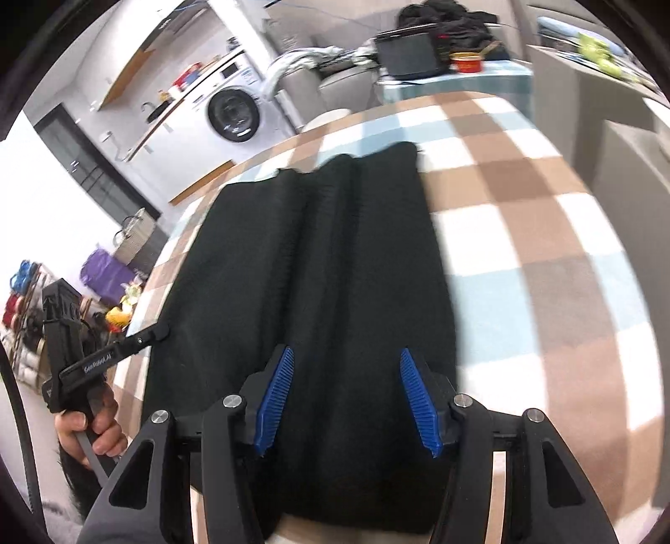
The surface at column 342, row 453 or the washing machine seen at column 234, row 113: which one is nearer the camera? The surface at column 342, row 453.
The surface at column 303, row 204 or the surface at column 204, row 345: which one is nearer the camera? The surface at column 204, row 345.
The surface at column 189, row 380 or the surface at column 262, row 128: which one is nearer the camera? The surface at column 189, row 380.
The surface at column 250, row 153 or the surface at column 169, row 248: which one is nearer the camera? The surface at column 169, row 248.
